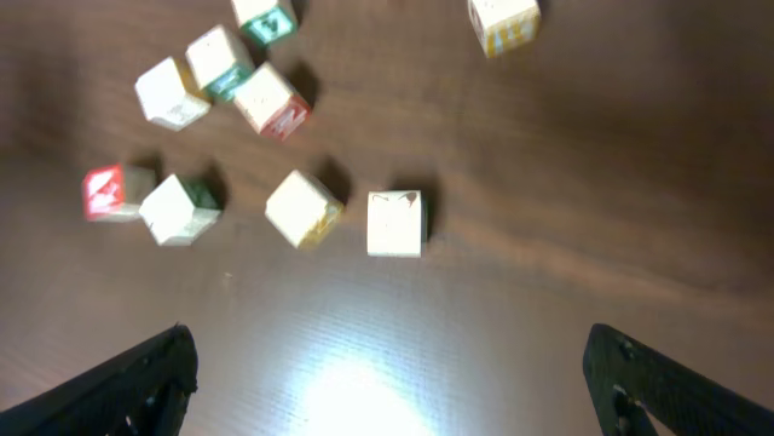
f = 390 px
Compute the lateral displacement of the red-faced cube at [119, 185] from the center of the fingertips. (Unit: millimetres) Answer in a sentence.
The lateral offset of the red-faced cube at [119, 185] from the gripper fingertips is 180 millimetres left.
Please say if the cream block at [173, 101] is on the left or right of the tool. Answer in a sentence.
Relative to my fingers, the cream block at [173, 101] is on my left.
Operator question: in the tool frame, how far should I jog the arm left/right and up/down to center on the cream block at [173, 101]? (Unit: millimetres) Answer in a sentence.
The in-plane displacement from the gripper axis to the cream block at [173, 101] amounts to 140 millimetres left and 34 millimetres up.
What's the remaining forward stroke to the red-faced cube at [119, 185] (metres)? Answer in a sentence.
Counting only the direction the gripper points, the red-faced cube at [119, 185] is ahead of the jaw tips by 0.175 metres.
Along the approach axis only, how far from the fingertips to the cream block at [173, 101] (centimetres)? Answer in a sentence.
In the gripper's forward direction, the gap from the tips to the cream block at [173, 101] measures 19.2 centimetres.
